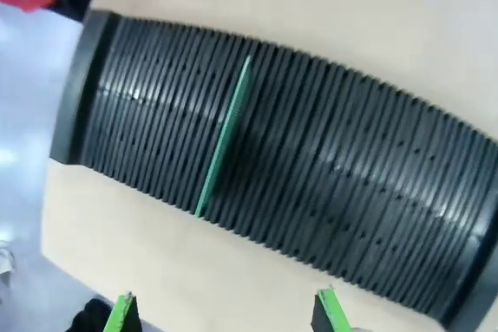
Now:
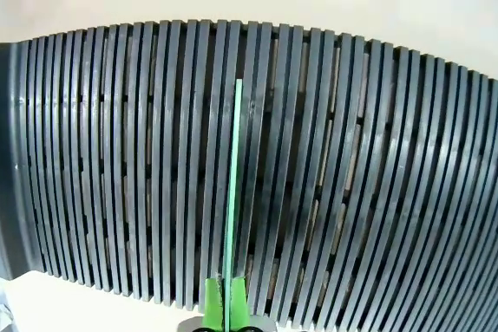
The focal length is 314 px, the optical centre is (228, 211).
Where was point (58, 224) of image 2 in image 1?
[115, 136]
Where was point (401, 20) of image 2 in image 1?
[362, 54]
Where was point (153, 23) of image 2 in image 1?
[212, 31]
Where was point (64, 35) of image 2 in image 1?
[158, 22]
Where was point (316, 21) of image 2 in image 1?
[306, 48]
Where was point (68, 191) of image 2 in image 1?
[131, 114]
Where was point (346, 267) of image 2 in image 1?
[290, 200]
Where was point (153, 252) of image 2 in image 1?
[172, 165]
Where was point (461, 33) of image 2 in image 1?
[407, 67]
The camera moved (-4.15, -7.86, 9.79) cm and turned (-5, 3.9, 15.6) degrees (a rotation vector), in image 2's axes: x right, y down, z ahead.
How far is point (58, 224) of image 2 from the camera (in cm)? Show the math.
In image 1: (115, 136)
Lens distortion: too large to triangulate
Estimated depth ~ 20.2 cm
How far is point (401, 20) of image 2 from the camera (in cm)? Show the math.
In image 1: (362, 54)
Lens distortion: too large to triangulate
Estimated depth ~ 14.1 cm
